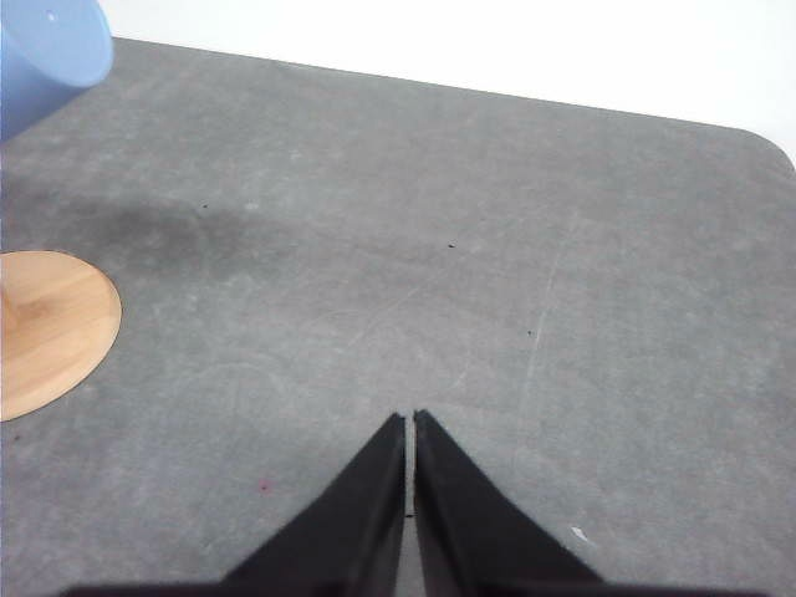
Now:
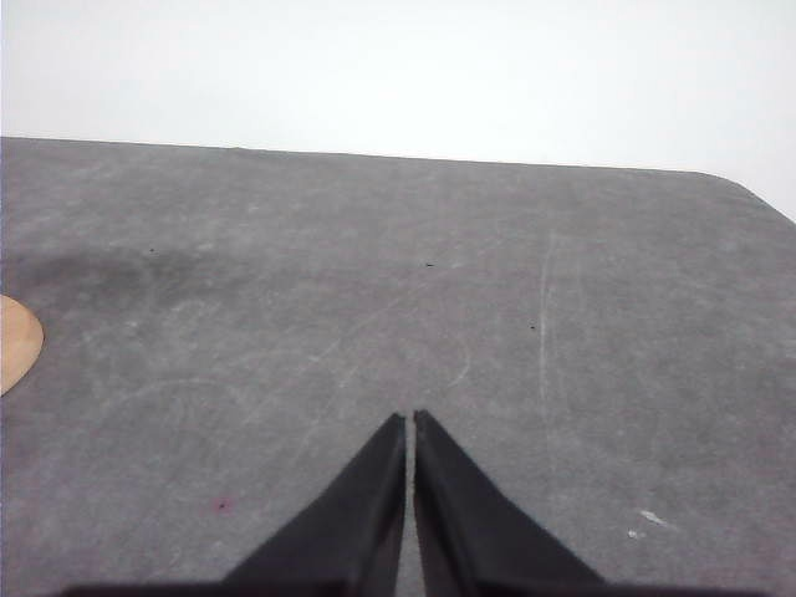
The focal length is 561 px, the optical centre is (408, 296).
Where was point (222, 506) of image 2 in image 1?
[264, 488]
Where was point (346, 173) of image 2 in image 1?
[387, 108]
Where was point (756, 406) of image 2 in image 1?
[698, 437]
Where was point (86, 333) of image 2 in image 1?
[156, 305]
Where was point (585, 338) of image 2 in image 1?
[572, 349]
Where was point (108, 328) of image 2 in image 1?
[173, 302]
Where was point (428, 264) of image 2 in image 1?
[450, 245]
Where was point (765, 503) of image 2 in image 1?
[671, 530]
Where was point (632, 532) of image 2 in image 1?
hidden
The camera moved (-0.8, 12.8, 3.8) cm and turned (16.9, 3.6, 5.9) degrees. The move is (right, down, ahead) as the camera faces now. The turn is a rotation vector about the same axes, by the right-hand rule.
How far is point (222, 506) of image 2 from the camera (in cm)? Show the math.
Match in image 1: (264, 488)
Lens distortion: small
Without the rotation = (264, 488) rotated by (-16.9, -3.6, -5.9) degrees = (231, 727)
Shift in y = 727 - 506 = 221 px
Pixels from centre = 727 - 296 = 431 px
Depth = (focal length * move down - pixels from centre * move ahead) / shift = (561 * 12.8 - 431 * 3.8) / 221 = (7180.8 - 1637.8) / 221 = 5543 / 221 = 25.1 cm
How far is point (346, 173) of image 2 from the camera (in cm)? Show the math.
Match in image 1: (387, 108)
Lens distortion: small
Without the rotation = (387, 108) rotated by (-16.9, -3.6, -5.9) degrees = (343, 284)
Shift in y = 284 - 173 = 111 px
Pixels from centre = 284 - 296 = -12 px
Depth = (focal length * move down - pixels from centre * move ahead) / shift = (561 * 12.8 - (-12) * 3.8) / 111 = (7180.8 - (-45.6)) / 111 = 7226.4 / 111 = 65.1 cm
